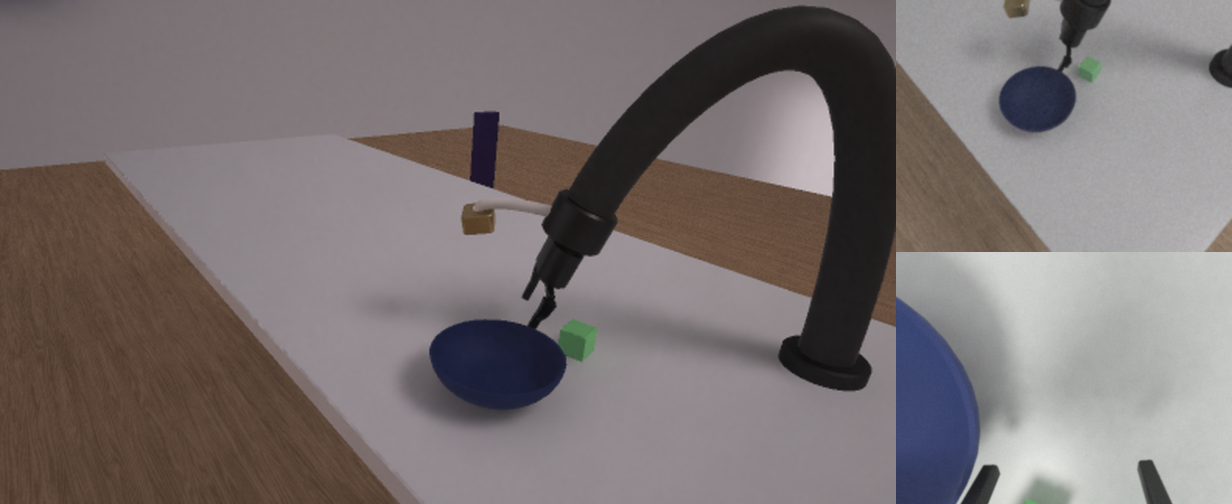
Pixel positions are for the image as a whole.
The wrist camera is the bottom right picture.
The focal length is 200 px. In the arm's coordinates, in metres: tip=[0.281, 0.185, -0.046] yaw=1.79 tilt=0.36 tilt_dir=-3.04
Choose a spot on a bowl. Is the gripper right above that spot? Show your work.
Bowl: pixel (897, 423)
Spot straight below the gripper: (1070, 445)
Gap right in the image ~ -0.109 m
Gap up in the image ~ 0.023 m
Image right, in the arm's axes = (cos(yaw), sin(yaw)) = (cos(1.79), sin(1.79)) = (-0.217, 0.976)
Image up, in the arm's axes = (-sin(yaw), cos(yaw)) = (-0.976, -0.217)
Move = gap right * image right + gap up * image up = -0.109 * (-0.217, 0.976) + 0.023 * (-0.976, -0.217) = (0.001, -0.111) m
Target = tip + move = (0.281, 0.185) + (0.001, -0.111) = (0.282, 0.074) m
Length of the move = sqrt(0.001**2 + (-0.111)**2) = 0.111 m
Lined up (within 0.02 m)? 0.111 >= 0.02, so no
